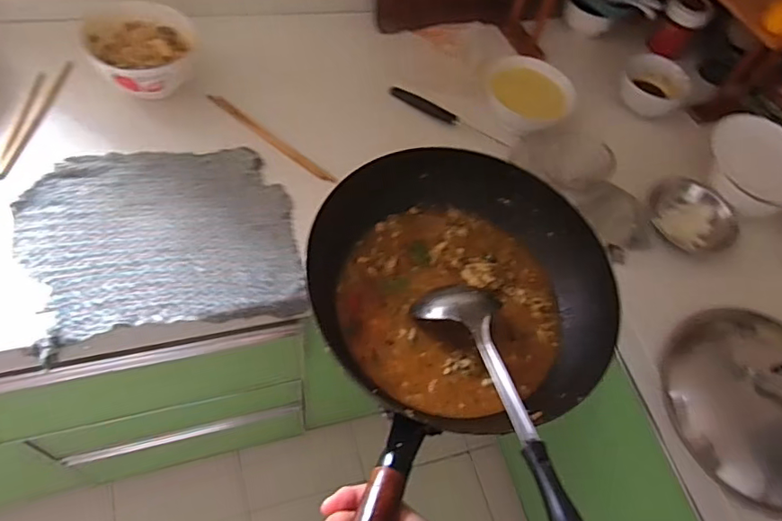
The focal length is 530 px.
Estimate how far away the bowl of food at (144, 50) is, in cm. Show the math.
Edge pixels: (81, 44), (195, 44)
True span ≈ 18.1 cm
Apparent span = 195 - 81 = 114 px
Depth = focal length · true span / apparent span = 530 · 18.1 / 114 = 84.1 cm
